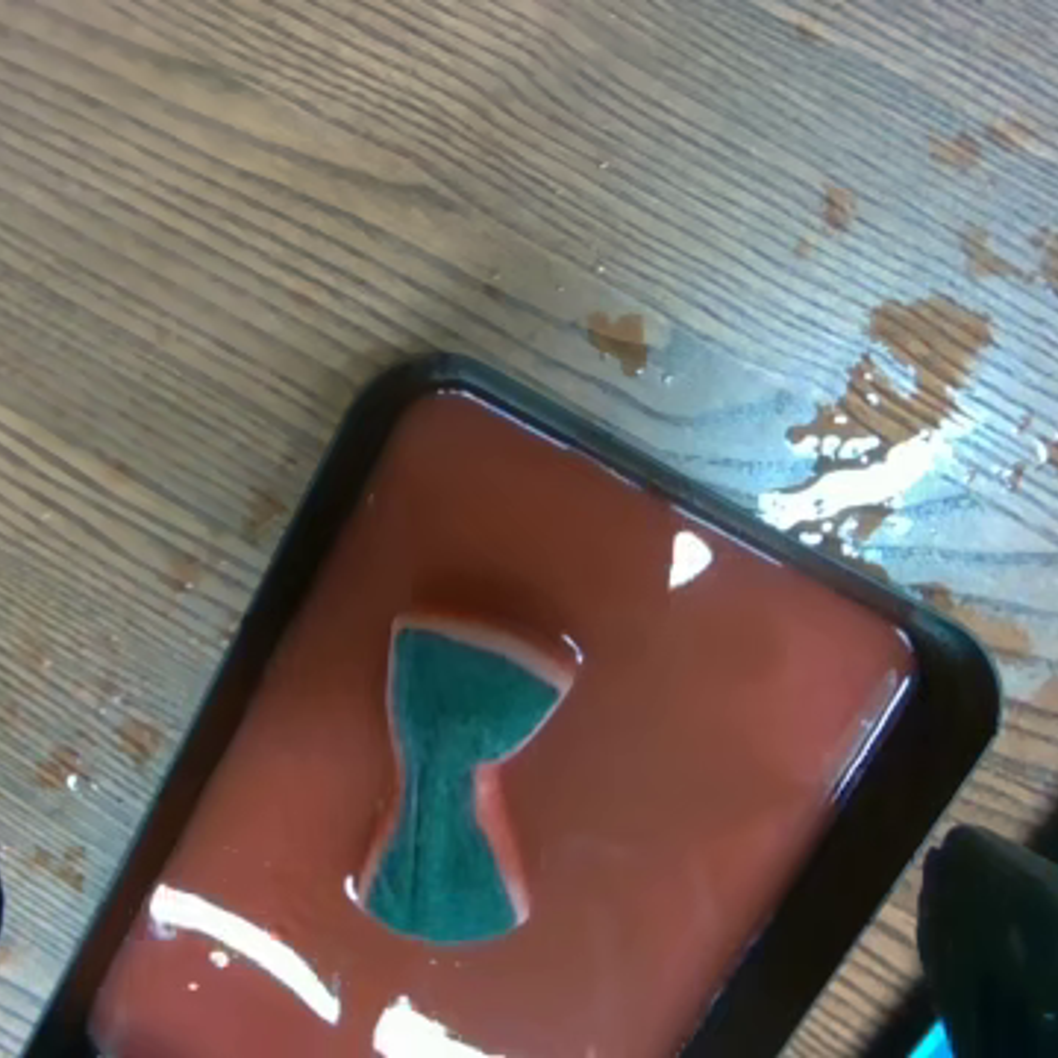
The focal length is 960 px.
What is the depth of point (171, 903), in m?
0.31
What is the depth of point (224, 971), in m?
0.31
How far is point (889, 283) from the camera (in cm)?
27.2
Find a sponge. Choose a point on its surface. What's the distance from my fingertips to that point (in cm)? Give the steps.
Where the fingertips would meet: pixel (453, 869), depth ≈ 9.5 cm
Sponge: pixel (474, 677), depth ≈ 26.4 cm
Forward = object depth − fingertip depth = 26.4 − 9.5 = 16.9 cm
Right of the fingertips ≈ 0.4 cm
Down from the fingertips ≈ 0.7 cm
Straight-line distance = √(forward² + right² + down²) = √(16.9² + 0.4² + 0.7²) = 16.9 cm
